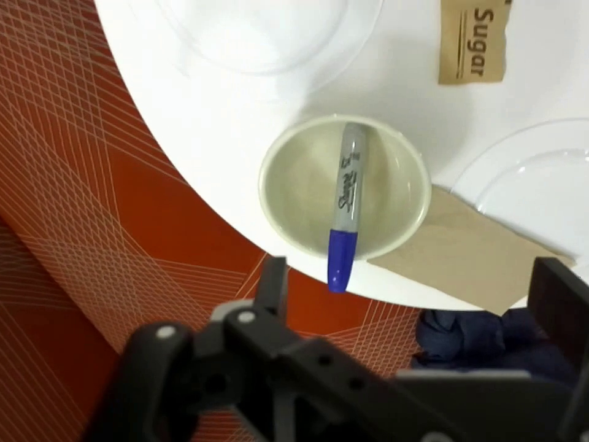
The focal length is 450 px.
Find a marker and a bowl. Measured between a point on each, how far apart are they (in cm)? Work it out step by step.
Marker: pixel (342, 246), depth ≈ 35.7 cm
Bowl: pixel (298, 174), depth ≈ 37.4 cm
Gap in the image plane ≈ 6.9 cm
Depth gap = 37.4 - 35.7 = 1.7 cm
Straight-line distance = √(gap in the image plane² + depth gap²) = √(6.9² + 1.7²) = 7.1 cm
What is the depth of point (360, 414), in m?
0.076
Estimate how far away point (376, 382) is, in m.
0.086
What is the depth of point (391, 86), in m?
0.349
